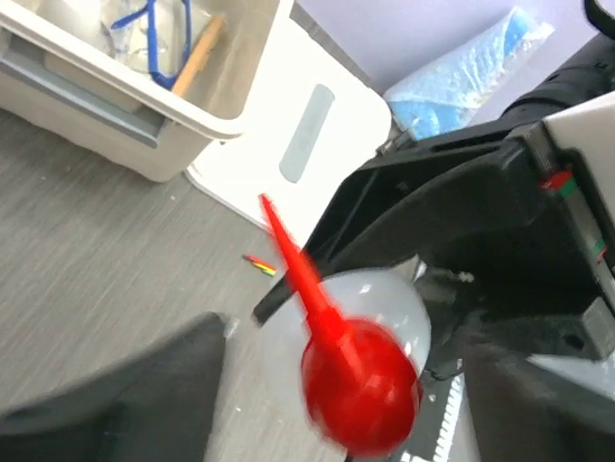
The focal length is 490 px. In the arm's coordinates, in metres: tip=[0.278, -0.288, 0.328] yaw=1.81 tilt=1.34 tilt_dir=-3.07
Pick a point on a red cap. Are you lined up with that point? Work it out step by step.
Red cap: pixel (357, 370)
Spot straight below the gripper: (342, 330)
Error right in the image: about -0.005 m, after correcting for the viewing angle (in raw pixels, the point is right of the landing spot)
Error up in the image: about -0.016 m
Image right, in the arm's axes = (cos(yaw), sin(yaw)) = (cos(1.81), sin(1.81)) = (-0.237, 0.972)
Image up, in the arm's axes = (-sin(yaw), cos(yaw)) = (-0.972, -0.237)
Move = error right * image right + error up * image up = -0.005 * (-0.237, 0.972) + (-0.016) * (-0.972, -0.237) = (0.017, -0.001) m
Goal = tip + move = (0.278, -0.288) + (0.017, -0.001) = (0.295, -0.289) m
Distance to move = sqrt(0.017^2 + (-0.001)^2) = 0.017 m
Lined up (within 0.02 m)? 0.017 < 0.02, so yes
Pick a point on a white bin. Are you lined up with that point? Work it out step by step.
White bin: pixel (40, 73)
Spot straight below the gripper: (342, 330)
Error right in the image: about -0.107 m
Error up in the image: about 0.191 m
Image right, in the arm's axes = (cos(yaw), sin(yaw)) = (cos(1.81), sin(1.81)) = (-0.237, 0.972)
Image up, in the arm's axes = (-sin(yaw), cos(yaw)) = (-0.972, -0.237)
Move = error right * image right + error up * image up = -0.107 * (-0.237, 0.972) + 0.191 * (-0.972, -0.237) = (-0.160, -0.149) m
Goal = tip + move = (0.278, -0.288) + (-0.160, -0.149) = (0.118, -0.437) m
Distance to move = sqrt((-0.160)^2 + (-0.149)^2) = 0.219 m
Lined up (within 0.02 m)? 0.219 >= 0.02, so no
